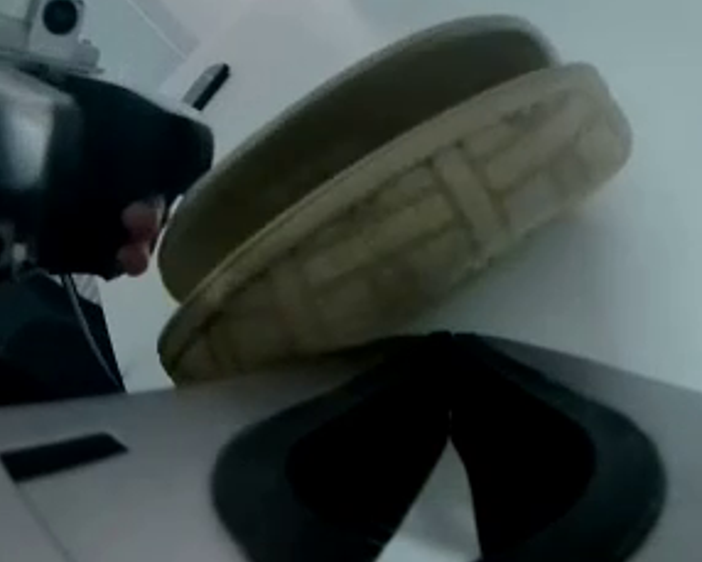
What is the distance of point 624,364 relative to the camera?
10.2cm

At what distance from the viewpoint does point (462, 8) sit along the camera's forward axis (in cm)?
21.0

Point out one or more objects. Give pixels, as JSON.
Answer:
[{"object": "tilted case", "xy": [393, 185]}]

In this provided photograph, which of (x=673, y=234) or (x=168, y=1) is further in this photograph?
(x=168, y=1)

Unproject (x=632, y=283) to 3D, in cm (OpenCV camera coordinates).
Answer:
(9.2, 0.7, 10.6)

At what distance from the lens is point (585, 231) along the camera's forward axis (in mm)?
120

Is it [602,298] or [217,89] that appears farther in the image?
[217,89]

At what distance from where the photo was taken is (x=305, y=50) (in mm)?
327

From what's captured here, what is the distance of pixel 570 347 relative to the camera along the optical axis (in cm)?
11.5

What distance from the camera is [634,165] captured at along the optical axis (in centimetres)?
11.3

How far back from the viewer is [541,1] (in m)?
0.168

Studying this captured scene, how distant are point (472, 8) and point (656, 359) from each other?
247 millimetres

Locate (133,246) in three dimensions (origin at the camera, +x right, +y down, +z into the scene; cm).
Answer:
(-8.8, -0.9, 15.0)

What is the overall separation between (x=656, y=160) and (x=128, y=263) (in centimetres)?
21.6

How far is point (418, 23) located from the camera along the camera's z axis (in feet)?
0.767

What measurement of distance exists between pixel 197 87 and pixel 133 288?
28.3 centimetres

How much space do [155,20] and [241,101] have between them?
49.6 cm
